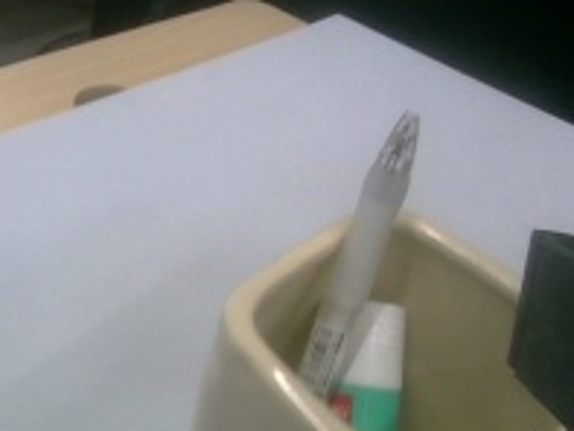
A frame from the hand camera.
Of the point at column 65, row 420 and the grey pen near column 359, row 251, the lower depth value goes to the grey pen near column 359, row 251.
Between the point at column 27, row 222 and the point at column 400, row 283, the lens is nearest to the point at column 400, row 283.
Relative to the camera, the small white-and-green tube near column 371, row 374 sits at a depth of 19 cm.
